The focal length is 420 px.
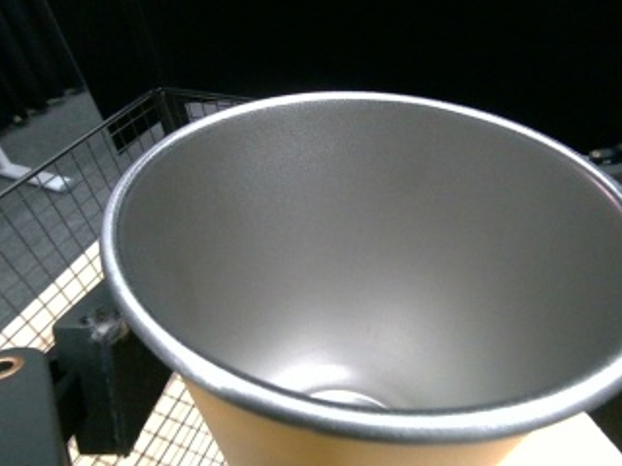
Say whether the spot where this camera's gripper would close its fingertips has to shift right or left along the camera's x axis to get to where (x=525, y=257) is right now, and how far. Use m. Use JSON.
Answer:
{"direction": "right", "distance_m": 0.029}

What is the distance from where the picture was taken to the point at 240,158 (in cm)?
8.3

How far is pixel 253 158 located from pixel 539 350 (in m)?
0.064

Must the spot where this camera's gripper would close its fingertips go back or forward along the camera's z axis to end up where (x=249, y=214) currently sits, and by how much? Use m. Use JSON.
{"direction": "back", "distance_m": 0.021}

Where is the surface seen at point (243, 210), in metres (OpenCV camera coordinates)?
(-0.014, -0.005, 0.091)

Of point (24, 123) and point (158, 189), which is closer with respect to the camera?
point (158, 189)

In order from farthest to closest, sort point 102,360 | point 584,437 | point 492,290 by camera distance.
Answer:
point 584,437, point 492,290, point 102,360

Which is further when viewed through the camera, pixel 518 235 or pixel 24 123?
pixel 24 123

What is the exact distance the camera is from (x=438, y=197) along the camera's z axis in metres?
0.091

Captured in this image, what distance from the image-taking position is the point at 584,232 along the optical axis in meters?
0.065

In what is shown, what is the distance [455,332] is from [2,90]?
2.479 meters

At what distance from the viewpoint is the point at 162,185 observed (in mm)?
71

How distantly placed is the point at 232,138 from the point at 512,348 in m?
0.068

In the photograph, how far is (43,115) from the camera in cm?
211.6

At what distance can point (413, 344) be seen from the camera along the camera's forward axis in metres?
0.125

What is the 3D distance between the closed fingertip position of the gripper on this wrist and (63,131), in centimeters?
224.4

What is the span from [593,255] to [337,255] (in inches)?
2.44

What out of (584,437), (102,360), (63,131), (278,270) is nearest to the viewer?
(102,360)

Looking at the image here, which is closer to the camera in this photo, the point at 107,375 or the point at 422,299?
the point at 107,375

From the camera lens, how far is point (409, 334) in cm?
12.5

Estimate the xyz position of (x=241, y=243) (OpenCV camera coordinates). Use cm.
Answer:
(-1.5, 0.2, 9.5)

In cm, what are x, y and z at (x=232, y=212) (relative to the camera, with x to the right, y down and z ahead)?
(-1.6, -0.4, 8.8)

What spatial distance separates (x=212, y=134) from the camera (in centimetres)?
7.7

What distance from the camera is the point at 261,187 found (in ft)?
0.295

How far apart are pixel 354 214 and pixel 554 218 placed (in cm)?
4.4

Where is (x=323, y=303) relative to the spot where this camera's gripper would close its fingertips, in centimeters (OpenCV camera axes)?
(-0.7, 1.4, 1.6)

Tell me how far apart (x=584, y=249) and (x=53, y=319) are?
0.404 m
